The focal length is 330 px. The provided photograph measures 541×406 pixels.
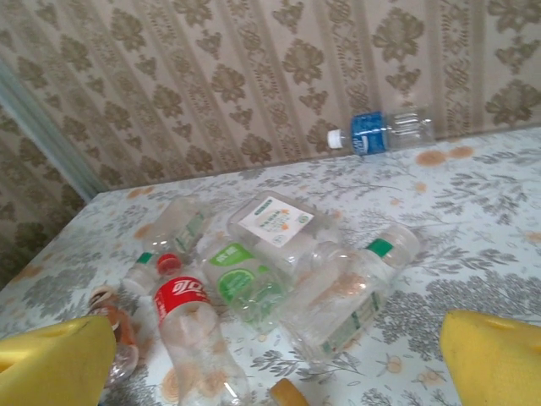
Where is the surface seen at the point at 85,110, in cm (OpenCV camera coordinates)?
(-40.9, -20.2, 71.5)

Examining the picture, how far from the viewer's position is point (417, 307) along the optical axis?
0.316 meters

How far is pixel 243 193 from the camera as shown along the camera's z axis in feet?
1.933

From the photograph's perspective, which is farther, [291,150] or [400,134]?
[291,150]

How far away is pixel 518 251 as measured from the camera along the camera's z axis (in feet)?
1.058

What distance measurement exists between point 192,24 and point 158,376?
0.507 meters

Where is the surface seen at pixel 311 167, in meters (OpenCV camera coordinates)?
(0.067, -0.060, 0.575)

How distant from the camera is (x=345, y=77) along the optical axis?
0.516m

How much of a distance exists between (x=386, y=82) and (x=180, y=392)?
48.8cm

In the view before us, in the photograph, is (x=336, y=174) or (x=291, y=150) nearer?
(x=336, y=174)

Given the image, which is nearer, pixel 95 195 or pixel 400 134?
pixel 400 134

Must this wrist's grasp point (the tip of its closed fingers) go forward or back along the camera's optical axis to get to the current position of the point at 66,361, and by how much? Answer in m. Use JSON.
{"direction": "back", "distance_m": 0.020}

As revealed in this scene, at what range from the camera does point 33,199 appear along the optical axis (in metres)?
0.755

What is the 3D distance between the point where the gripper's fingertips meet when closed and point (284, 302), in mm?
225

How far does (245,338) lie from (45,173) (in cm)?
70.3

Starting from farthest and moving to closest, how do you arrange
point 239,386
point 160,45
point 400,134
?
point 160,45 → point 400,134 → point 239,386

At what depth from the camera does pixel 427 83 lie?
48.8 cm

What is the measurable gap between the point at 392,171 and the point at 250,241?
9.44 inches

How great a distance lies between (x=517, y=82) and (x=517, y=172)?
146mm

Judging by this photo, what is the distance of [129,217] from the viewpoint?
26.39 inches

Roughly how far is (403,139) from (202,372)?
16.40 inches

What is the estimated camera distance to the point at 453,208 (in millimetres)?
394

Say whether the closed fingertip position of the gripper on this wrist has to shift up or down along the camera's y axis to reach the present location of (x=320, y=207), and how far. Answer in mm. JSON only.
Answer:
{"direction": "up", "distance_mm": 28}

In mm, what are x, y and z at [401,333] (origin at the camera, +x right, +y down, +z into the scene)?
(119, 121, 303)

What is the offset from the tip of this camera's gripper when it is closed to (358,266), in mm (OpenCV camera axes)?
(81, 25, 223)

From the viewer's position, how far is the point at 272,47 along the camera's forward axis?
0.518 metres

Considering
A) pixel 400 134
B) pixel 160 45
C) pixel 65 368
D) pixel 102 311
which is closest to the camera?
pixel 65 368
